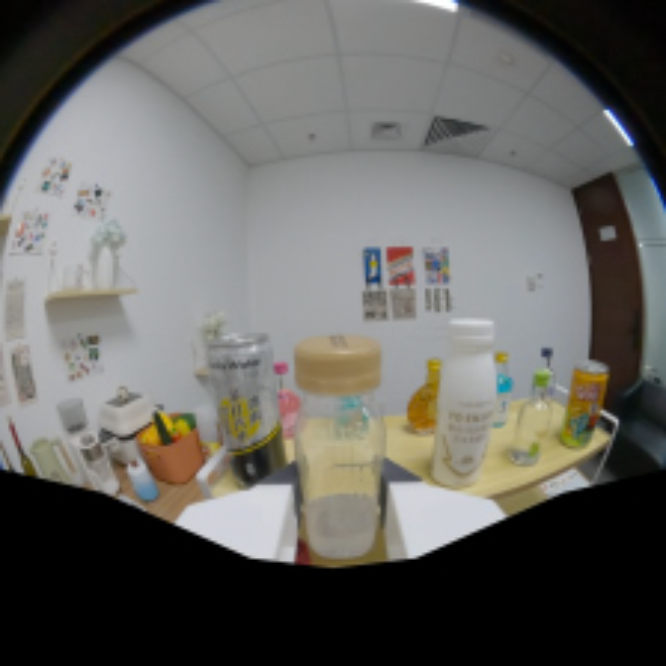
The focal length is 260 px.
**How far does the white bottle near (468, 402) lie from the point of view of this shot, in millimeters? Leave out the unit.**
173

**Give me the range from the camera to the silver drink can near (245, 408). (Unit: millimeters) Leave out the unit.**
185

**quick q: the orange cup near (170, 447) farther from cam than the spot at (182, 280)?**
No.

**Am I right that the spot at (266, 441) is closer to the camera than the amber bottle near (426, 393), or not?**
Yes.

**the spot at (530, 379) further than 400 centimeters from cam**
No.

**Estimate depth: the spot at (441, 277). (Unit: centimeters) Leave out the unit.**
190.2

